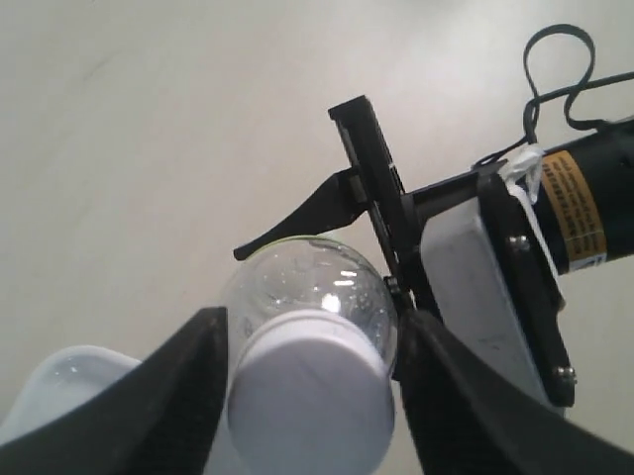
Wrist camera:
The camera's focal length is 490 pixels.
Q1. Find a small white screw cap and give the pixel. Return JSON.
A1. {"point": [308, 386]}

